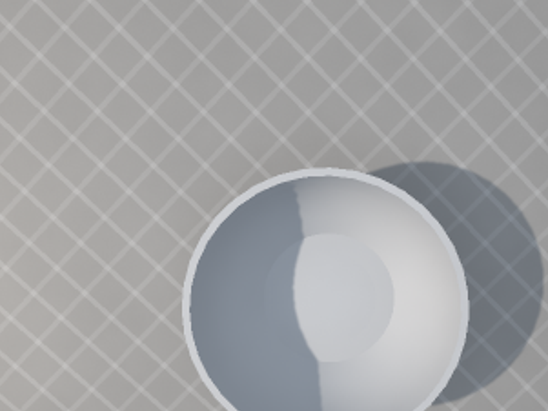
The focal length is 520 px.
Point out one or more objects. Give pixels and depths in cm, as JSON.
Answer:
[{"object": "bowl", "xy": [324, 308], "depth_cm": 23.5}]

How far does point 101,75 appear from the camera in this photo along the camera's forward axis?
10.02 inches

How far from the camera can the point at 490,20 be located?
230mm

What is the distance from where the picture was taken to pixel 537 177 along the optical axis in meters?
0.226

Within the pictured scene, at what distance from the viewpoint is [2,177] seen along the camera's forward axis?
0.855ft

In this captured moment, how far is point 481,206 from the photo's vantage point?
0.752 feet

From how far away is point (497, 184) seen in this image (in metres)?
0.228

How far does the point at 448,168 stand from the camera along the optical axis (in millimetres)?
232
